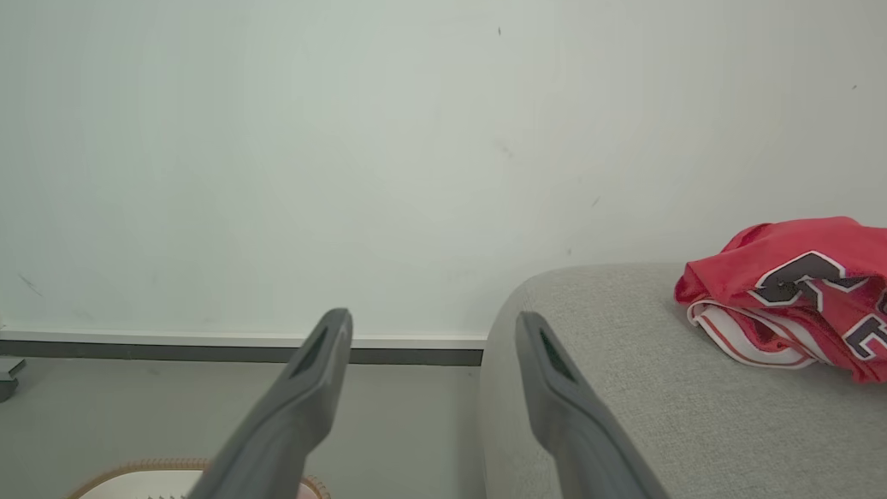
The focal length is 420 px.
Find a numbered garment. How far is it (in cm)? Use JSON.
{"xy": [834, 291], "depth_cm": 25.2}
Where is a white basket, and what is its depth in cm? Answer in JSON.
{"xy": [134, 495], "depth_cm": 47.9}
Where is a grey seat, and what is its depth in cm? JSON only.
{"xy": [822, 471], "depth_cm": 22.8}
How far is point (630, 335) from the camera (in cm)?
36.0
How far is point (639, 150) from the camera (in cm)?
64.7
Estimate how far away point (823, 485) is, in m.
0.221
